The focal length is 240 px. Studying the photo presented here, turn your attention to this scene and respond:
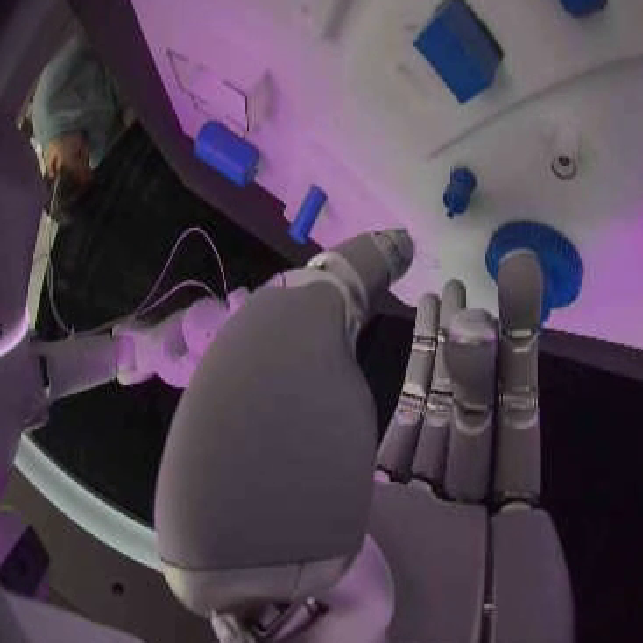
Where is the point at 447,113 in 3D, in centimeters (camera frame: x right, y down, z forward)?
(4.9, -7.2, 7.8)

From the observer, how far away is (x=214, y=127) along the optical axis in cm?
19.9

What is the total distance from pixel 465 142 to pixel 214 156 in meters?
0.217

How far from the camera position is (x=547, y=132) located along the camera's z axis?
0.052m

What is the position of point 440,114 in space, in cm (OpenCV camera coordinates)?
(4.8, -7.3, 8.1)

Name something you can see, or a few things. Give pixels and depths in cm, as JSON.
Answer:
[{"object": "round blue toothed gear", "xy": [559, 263], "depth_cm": 7.9}]

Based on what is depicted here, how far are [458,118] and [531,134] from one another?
31 millimetres

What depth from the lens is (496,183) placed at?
0.090 meters

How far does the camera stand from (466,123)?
0.242ft

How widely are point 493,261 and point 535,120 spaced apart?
74 mm

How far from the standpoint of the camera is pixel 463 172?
0.097 metres

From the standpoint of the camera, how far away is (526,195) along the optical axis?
0.266 ft

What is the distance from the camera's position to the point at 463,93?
1.98 inches

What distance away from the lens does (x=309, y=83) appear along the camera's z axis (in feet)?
0.365
